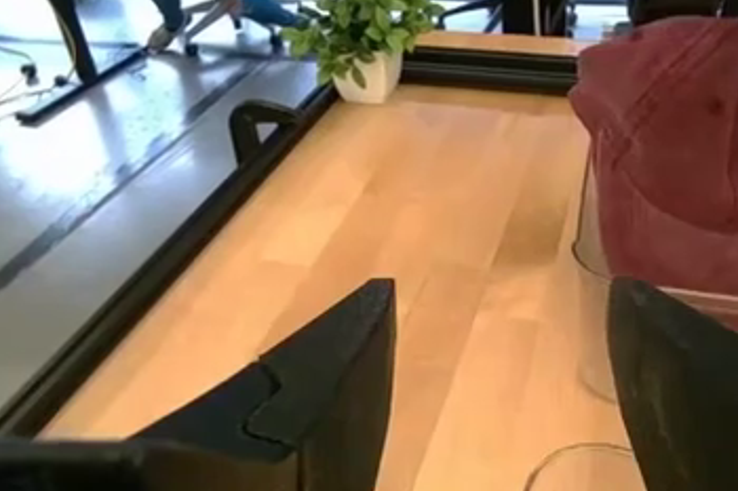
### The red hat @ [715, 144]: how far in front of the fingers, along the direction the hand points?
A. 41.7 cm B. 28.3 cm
B

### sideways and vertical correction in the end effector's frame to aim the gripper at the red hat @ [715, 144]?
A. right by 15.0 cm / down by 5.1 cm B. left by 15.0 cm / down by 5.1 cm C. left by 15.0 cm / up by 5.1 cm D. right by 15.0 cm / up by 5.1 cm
A

